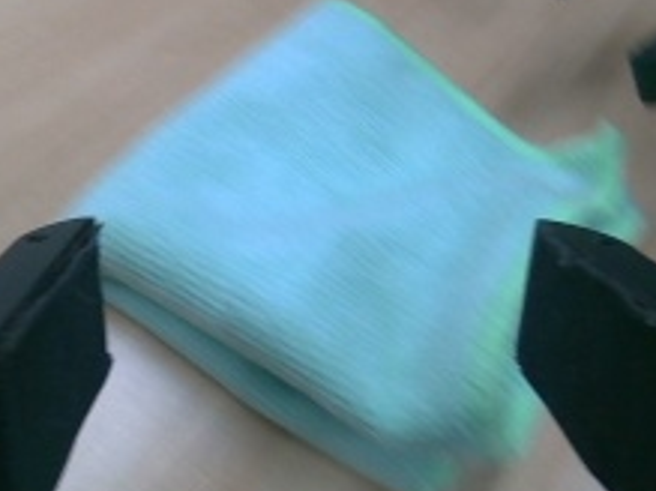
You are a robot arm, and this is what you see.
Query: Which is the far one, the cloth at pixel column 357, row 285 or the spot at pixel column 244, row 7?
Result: Looks like the spot at pixel column 244, row 7.
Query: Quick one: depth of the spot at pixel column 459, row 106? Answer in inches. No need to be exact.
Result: I'd say 8 inches.
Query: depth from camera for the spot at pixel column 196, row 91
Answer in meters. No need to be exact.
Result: The depth is 0.22 meters.
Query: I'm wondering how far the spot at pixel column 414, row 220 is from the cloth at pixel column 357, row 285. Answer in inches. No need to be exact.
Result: approx 1 inch
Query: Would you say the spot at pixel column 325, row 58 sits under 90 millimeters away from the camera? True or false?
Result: False.
